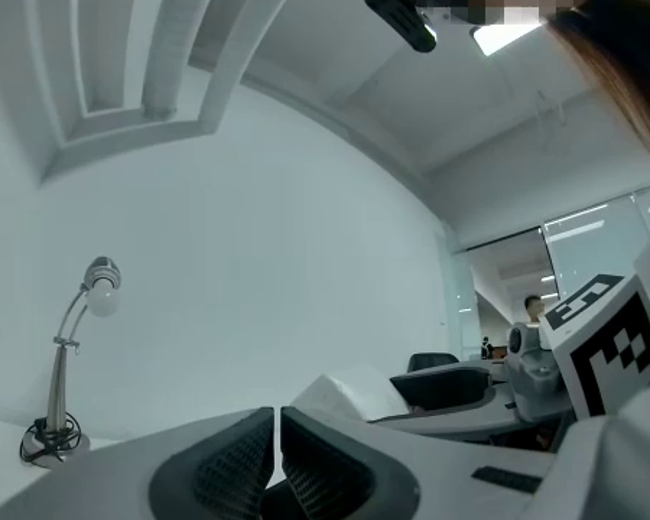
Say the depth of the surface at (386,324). The surface at (386,324) sits about 1.106 m away.
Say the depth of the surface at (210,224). The surface at (210,224) sits about 0.668 m away.
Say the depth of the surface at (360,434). The surface at (360,434) sits about 0.067 m away.
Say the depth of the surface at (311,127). The surface at (311,127) sits about 1.282 m away.
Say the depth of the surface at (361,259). The surface at (361,259) sits about 1.129 m away.
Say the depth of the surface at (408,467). The surface at (408,467) sits about 0.047 m away.
